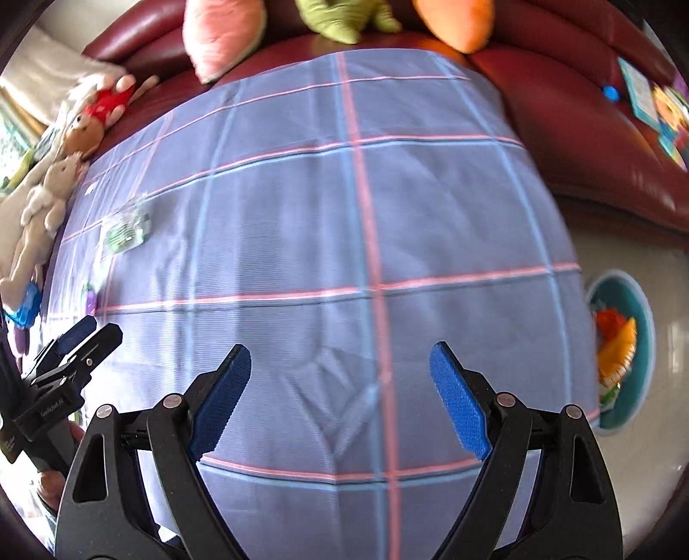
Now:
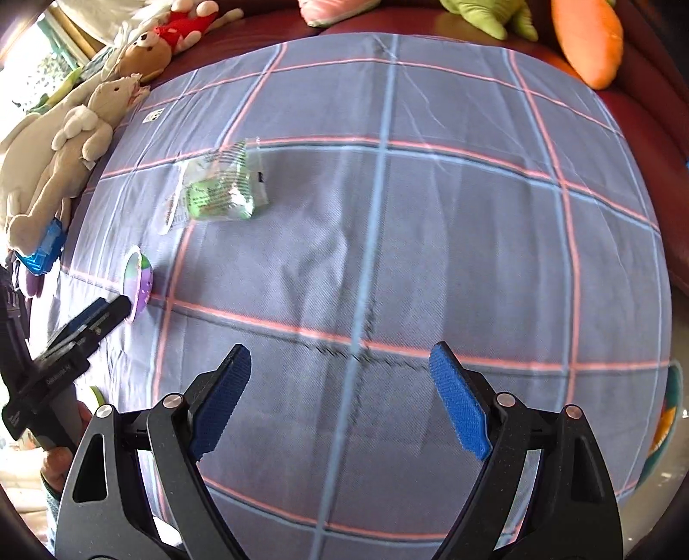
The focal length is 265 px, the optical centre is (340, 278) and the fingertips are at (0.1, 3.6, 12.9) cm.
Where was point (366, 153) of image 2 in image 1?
[201, 181]
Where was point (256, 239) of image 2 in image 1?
[144, 256]
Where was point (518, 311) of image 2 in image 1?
[299, 253]
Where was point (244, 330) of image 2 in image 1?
[140, 312]
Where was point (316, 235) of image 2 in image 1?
[171, 243]
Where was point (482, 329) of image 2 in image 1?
[269, 273]
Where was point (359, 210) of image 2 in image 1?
[194, 220]
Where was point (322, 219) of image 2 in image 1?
[175, 232]
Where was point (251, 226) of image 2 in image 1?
[143, 248]
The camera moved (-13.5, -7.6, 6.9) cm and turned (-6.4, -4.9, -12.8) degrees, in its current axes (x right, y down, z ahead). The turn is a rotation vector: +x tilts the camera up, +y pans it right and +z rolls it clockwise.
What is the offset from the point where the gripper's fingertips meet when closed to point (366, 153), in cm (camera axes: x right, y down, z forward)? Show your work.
Same point in image 1: (201, 181)
Lens distortion: too large to triangulate
Estimated depth ≈ 20.6 cm
Right of the camera ≈ 2.2 cm
Down from the camera ≈ -10.6 cm
Offset = (right, down, depth) − fingertips = (2.2, -10.6, 20.6) − (0.1, 3.6, 12.9) = (2.1, -14.2, 7.7) cm
Would the fingertips close on that exact spot? no
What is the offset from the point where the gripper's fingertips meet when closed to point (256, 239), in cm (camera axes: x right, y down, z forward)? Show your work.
Same point in image 1: (144, 256)
Lens distortion: too large to triangulate
Estimated depth ≈ 20.1 cm
Right of the camera ≈ -6.7 cm
Down from the camera ≈ -3.1 cm
Offset = (right, down, depth) − fingertips = (-6.7, -3.1, 20.1) − (0.1, 3.6, 12.9) = (-6.8, -6.7, 7.2) cm
Would the fingertips close on that exact spot? no
